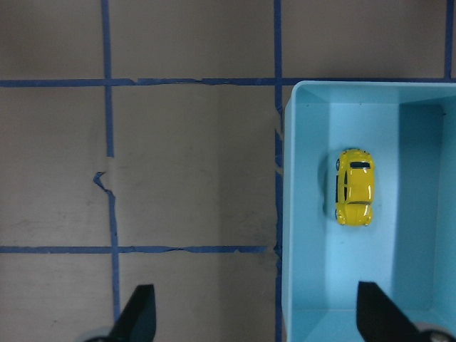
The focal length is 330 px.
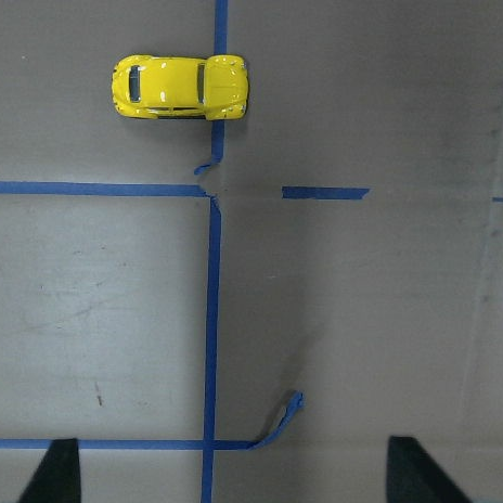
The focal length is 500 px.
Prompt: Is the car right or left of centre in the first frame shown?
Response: right

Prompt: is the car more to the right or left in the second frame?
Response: left

